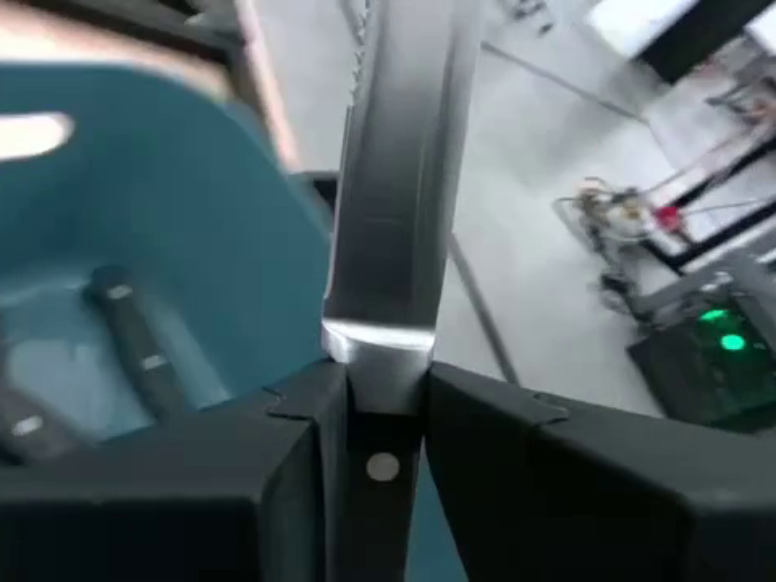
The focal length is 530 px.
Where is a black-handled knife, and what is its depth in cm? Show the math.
Pixel: (143, 358)
Edges: (116, 353), (152, 335)
Size in the image = sqrt((152 - 116)^2 + (353 - 335)^2) = 40 px
Physical size: about 1.9 cm
Distance = focal length * physical size / size in the image = 530 * 1.9 / 40 = 25.2 cm
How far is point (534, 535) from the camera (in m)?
0.064
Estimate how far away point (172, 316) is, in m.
0.277
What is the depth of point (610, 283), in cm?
269.0
